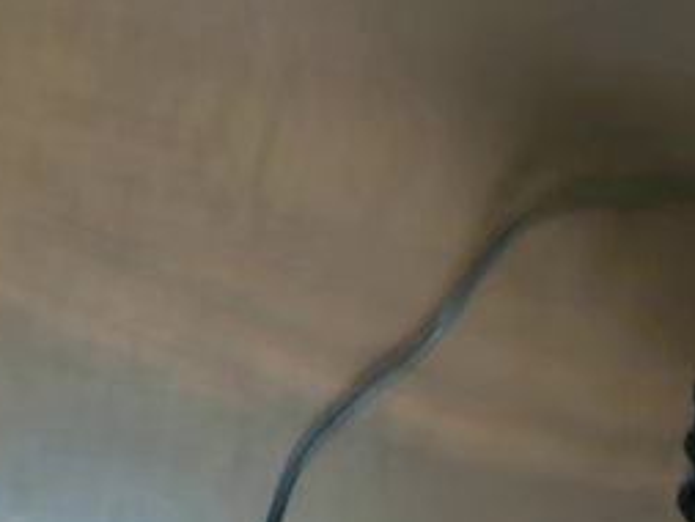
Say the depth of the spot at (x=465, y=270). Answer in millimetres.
~350mm

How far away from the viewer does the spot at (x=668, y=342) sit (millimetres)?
~349mm

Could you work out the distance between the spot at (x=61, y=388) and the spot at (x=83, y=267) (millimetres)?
~47mm

